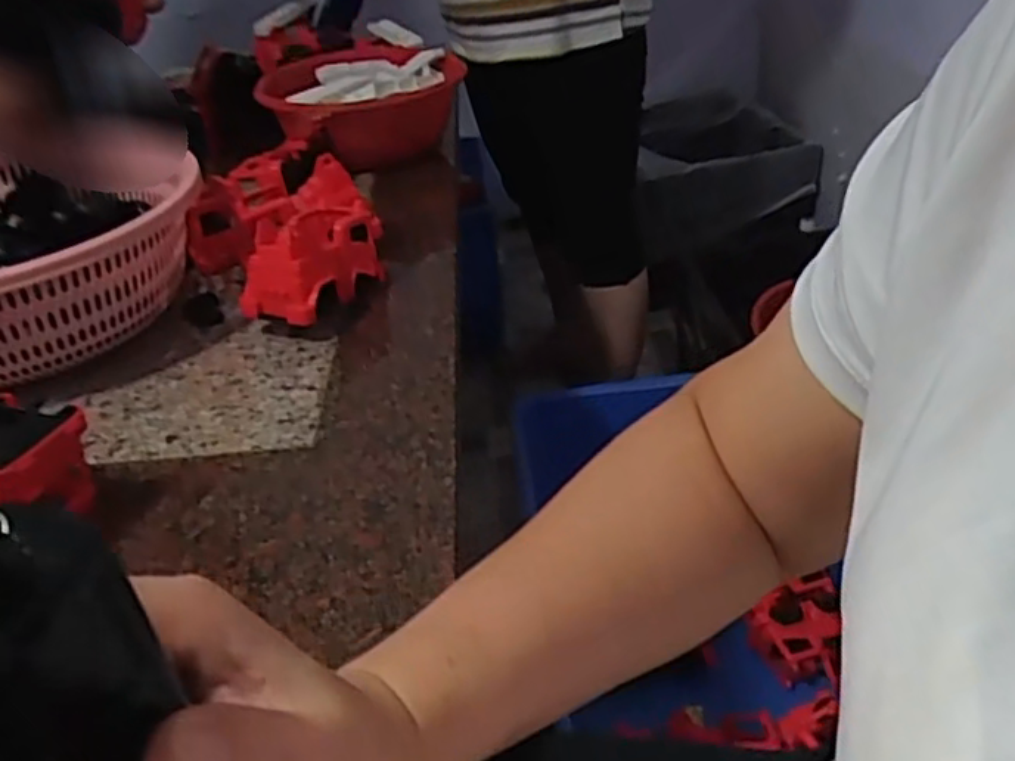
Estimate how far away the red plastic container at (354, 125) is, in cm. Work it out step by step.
Endpoints: (261, 105), (463, 62)
Real size ≈ 28.0 cm
Size in pixels = √((463 - 261)² + (105 - 62)²) = 207 px
Focal length ≈ 890 px
Depth = focal length × real size / size in pixels = 890 × 28.0 / 207 = 120.4 cm
